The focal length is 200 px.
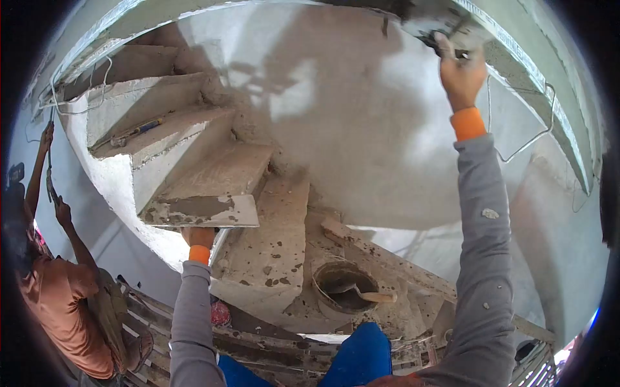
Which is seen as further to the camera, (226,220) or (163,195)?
(163,195)

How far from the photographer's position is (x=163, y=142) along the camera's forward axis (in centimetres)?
45.2

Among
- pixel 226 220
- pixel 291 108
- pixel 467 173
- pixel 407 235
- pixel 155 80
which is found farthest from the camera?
pixel 407 235

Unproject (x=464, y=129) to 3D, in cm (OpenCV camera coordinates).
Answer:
(22.1, -10.0, 21.4)

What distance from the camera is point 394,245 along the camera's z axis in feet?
4.994

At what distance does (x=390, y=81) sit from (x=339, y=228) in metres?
0.883

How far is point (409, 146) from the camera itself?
1110 mm

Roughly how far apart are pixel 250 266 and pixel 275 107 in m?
0.806

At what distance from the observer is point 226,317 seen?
6.782ft

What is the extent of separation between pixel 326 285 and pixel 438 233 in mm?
1320

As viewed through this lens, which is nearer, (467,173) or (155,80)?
(467,173)

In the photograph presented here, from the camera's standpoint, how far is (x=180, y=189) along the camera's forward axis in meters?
0.599

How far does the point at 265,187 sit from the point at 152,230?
0.695 meters

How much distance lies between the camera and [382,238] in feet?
4.866

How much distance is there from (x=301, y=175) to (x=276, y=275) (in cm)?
75.8

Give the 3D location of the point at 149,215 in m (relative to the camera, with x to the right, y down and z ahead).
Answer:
(-0.398, 0.043, 0.360)

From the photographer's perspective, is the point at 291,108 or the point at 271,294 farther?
the point at 291,108

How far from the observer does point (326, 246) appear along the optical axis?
3.510 ft

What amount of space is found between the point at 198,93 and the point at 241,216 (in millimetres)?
909

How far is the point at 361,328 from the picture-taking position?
541mm

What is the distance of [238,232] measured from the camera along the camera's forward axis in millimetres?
739

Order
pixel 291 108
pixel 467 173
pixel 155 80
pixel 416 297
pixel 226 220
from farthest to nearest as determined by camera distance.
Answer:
pixel 416 297 > pixel 291 108 > pixel 155 80 > pixel 226 220 > pixel 467 173

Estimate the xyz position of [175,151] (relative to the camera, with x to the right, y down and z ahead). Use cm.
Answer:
(-46.5, -15.6, 54.0)
